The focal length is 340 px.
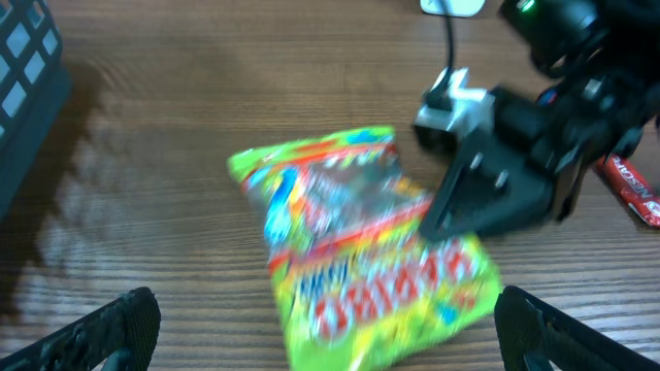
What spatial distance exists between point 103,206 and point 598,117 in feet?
1.110

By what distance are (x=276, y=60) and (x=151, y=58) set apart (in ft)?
0.436

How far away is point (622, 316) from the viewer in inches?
9.52

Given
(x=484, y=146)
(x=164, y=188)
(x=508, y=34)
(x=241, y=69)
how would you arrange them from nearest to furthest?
(x=484, y=146) < (x=164, y=188) < (x=241, y=69) < (x=508, y=34)

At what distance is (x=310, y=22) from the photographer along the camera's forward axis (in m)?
0.422

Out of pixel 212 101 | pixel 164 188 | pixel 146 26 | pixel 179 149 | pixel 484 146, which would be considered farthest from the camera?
pixel 146 26

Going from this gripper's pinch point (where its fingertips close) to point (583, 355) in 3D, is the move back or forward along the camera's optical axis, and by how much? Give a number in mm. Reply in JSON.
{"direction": "back", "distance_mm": 32}

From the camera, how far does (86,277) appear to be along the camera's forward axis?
22.1cm

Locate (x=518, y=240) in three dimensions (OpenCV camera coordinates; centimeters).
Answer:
(15.2, 4.4, 27.0)

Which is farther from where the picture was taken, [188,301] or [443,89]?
[443,89]

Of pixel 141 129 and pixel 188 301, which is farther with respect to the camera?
pixel 141 129

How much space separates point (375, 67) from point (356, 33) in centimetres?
6.9

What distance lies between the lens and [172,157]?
0.283 metres

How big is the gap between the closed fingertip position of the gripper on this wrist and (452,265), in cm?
12.0

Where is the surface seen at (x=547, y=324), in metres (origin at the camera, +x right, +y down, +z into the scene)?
(0.048, 0.031, 0.074)

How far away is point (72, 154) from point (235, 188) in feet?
0.461

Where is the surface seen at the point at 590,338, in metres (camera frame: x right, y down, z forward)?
(0.050, 0.030, 0.064)

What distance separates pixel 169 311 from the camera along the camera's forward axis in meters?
0.214

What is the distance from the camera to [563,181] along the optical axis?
19.1cm

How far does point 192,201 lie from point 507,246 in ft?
0.827

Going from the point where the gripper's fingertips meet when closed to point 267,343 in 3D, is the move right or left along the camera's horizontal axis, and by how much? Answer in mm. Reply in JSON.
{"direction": "left", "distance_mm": 39}

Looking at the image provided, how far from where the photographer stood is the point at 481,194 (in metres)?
0.204

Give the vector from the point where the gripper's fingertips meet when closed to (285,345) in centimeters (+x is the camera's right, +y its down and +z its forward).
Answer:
(-2.8, 6.7, 11.5)

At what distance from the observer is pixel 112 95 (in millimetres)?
317

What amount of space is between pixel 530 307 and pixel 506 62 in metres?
0.417

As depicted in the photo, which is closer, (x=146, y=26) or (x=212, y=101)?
(x=212, y=101)

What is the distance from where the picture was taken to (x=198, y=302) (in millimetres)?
219
